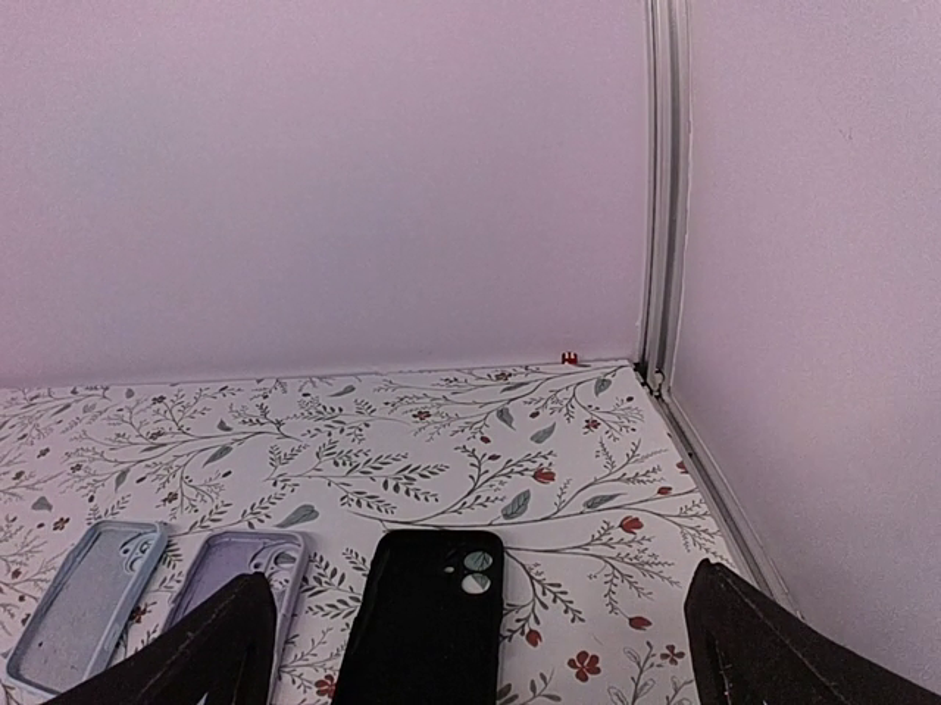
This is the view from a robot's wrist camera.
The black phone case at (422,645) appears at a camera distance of 22.3 cm.
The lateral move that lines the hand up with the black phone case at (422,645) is 2.6 cm to the left.
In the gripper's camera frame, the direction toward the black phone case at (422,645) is down.
